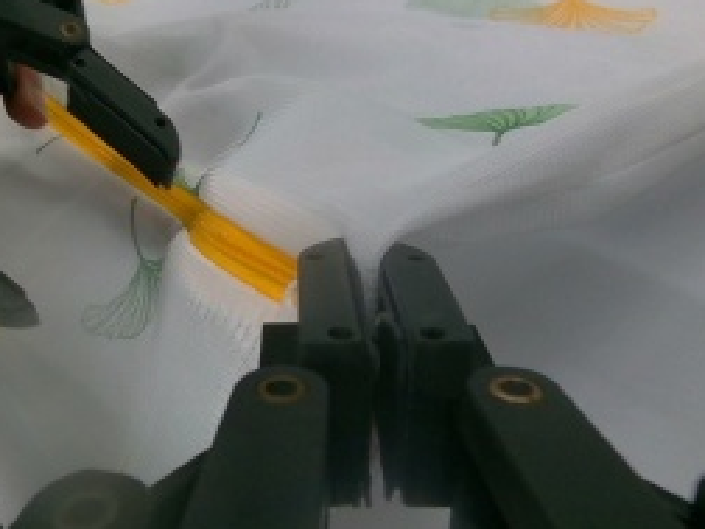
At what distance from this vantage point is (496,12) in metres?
0.236

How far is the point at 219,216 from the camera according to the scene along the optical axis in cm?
16.5

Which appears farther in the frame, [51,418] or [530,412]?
[51,418]

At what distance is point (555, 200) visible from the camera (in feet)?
0.524

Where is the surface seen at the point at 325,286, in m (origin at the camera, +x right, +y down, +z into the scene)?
(-0.004, 0.003, 0.091)

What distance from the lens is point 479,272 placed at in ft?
0.559

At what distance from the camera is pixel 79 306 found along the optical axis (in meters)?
0.216

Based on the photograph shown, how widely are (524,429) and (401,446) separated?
20mm

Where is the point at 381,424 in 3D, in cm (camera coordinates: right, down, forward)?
(0.4, 2.2, 8.7)

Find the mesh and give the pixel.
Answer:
[558, 186]

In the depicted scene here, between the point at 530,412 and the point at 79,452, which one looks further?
the point at 79,452

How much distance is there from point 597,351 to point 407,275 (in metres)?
0.094

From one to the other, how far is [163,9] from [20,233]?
0.133 meters

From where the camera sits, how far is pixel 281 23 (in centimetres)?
25.3

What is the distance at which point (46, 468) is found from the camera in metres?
0.193

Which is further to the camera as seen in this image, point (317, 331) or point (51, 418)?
point (51, 418)

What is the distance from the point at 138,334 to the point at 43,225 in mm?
77

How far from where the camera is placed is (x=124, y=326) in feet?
0.674
